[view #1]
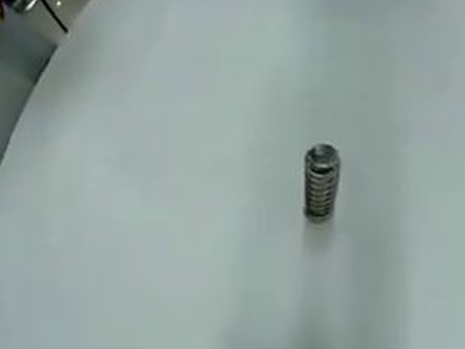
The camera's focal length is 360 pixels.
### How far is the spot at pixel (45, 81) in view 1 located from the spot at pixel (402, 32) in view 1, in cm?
around 32.2 centimeters

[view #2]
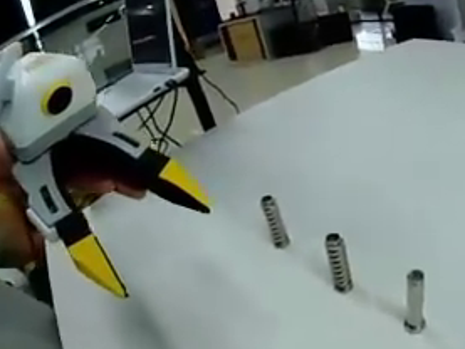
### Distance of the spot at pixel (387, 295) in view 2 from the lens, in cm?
around 25.8 centimeters

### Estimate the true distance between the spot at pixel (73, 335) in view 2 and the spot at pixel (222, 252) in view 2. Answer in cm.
around 20.5 centimeters

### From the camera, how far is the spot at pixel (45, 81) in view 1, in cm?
around 30.8 centimeters

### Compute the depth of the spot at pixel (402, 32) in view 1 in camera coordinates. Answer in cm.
around 25.7 centimeters

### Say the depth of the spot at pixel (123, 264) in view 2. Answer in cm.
around 44.0 centimeters

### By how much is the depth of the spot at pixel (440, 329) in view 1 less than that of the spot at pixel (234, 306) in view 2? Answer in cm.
16.2 centimeters

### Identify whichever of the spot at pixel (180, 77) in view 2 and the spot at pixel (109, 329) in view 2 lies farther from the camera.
the spot at pixel (180, 77) in view 2

